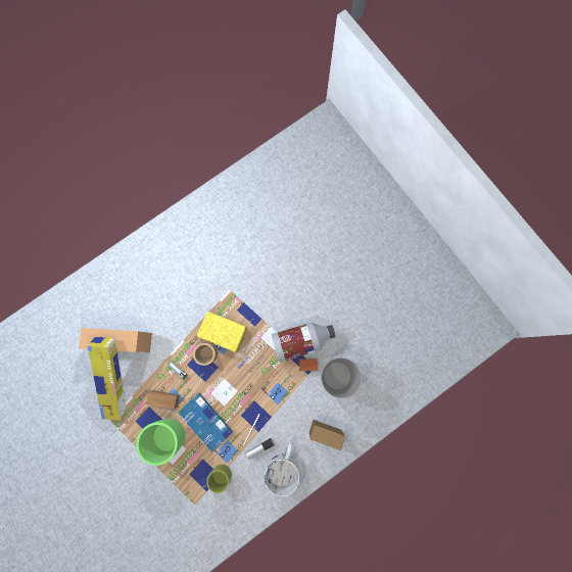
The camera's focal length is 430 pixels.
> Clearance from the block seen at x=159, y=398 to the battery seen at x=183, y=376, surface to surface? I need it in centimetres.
around 3.6 cm
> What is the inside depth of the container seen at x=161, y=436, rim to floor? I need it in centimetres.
around 8.6 cm
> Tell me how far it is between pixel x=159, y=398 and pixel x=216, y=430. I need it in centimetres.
around 14.8 cm
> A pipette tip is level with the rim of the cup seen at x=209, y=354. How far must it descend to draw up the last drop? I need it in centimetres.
around 4.5 cm
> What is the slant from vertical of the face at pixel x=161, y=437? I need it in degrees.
around 90°
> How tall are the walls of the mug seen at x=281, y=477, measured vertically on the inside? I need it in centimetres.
around 6.0 cm
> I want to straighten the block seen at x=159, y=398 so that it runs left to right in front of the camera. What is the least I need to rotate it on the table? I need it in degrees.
around 9°
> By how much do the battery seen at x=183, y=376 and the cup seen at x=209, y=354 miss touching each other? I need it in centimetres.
around 4.5 cm
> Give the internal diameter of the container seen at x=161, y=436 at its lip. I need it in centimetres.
around 7.8 cm
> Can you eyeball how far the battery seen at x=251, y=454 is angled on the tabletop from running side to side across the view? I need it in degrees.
around 28°
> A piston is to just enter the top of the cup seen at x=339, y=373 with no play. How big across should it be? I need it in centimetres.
around 8.4 cm
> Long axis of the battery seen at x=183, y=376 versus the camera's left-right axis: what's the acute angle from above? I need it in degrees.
around 41°
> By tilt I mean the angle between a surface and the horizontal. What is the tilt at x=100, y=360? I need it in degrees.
around 35°
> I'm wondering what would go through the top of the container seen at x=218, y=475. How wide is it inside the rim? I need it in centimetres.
around 4.2 cm
